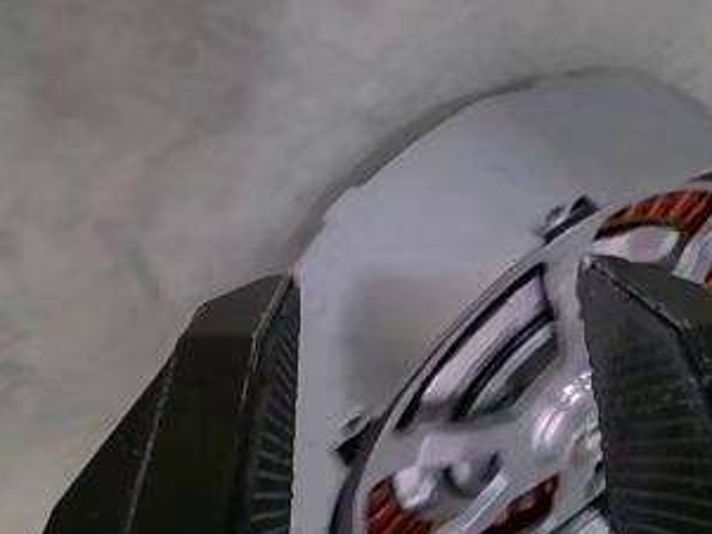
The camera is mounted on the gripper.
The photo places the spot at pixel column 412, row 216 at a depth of 5 inches.
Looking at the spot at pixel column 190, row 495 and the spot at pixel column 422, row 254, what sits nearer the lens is the spot at pixel column 190, row 495.
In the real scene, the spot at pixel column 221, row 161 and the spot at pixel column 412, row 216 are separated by 1 inch, point to point.
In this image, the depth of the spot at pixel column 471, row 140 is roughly 5 inches.
